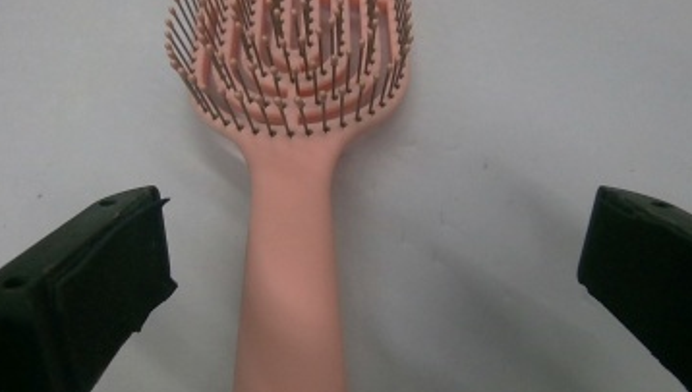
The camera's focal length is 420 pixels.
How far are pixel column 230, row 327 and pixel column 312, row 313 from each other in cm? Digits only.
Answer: 3.5
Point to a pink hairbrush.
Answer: column 290, row 151
